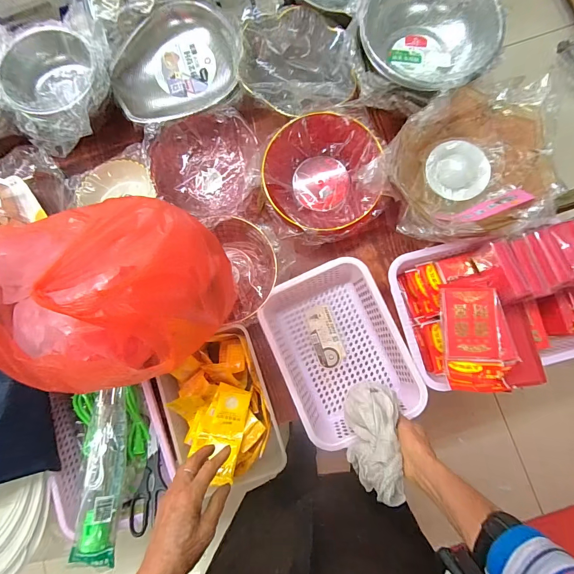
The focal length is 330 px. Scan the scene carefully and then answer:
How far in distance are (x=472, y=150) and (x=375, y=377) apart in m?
0.48

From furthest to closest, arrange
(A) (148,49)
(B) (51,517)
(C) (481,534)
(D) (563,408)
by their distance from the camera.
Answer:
(D) (563,408) → (A) (148,49) → (B) (51,517) → (C) (481,534)

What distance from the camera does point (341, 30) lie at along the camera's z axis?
68.9 centimetres

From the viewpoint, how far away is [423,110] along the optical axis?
0.59m

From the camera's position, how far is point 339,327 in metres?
0.69

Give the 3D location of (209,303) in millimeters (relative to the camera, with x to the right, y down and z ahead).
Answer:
(-120, 25, 506)

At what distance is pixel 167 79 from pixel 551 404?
5.207ft

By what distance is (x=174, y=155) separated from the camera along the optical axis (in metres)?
0.72

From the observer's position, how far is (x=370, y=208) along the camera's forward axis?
637 millimetres

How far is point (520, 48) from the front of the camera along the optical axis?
138.2 centimetres

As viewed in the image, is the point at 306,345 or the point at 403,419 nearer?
the point at 403,419

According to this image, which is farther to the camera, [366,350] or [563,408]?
[563,408]

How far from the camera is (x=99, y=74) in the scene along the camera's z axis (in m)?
0.64

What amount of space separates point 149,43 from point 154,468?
88.3 centimetres

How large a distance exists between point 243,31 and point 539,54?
134.7 centimetres

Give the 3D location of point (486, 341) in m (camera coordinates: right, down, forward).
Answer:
(0.330, 0.090, 0.558)

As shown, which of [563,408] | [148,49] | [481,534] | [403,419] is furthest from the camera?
[563,408]

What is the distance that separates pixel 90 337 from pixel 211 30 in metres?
0.68

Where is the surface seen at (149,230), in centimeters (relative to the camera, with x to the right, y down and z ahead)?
(-18.2, -7.4, 43.0)

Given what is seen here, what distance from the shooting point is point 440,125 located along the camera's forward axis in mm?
636

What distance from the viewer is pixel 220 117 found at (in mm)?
695

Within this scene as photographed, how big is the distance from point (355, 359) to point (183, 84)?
0.71 metres
